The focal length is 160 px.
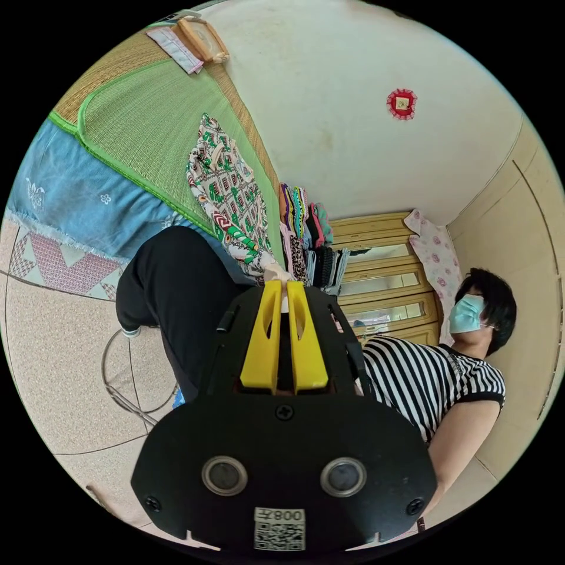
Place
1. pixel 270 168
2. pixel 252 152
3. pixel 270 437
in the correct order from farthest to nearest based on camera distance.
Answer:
pixel 270 168, pixel 252 152, pixel 270 437

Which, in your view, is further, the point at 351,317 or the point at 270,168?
the point at 351,317

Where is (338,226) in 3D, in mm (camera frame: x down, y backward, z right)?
(-800, -2009, 689)

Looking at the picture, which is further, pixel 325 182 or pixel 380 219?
pixel 380 219

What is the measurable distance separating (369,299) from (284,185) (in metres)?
1.550

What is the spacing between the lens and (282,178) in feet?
4.453

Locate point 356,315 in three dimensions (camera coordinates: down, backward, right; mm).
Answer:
(330, -1852, 853)

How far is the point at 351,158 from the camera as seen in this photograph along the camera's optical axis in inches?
43.57

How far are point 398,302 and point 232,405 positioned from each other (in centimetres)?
218.1

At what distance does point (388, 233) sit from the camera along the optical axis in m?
1.831

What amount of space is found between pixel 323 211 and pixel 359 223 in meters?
0.661

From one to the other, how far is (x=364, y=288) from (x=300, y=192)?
1.292m

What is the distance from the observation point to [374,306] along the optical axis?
5.917ft

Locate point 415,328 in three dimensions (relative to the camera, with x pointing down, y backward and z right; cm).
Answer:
(48.8, -162.3, 158.6)

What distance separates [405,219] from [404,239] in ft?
0.934

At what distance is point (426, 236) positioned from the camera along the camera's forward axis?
1.641m

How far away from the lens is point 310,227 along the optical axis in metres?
1.626

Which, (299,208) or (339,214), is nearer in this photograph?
(299,208)

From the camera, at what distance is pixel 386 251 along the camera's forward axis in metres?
1.836

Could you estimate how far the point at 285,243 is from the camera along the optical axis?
122.9 centimetres

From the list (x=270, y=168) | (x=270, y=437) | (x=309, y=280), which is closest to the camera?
(x=270, y=437)

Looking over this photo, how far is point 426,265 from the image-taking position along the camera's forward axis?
1.583 metres
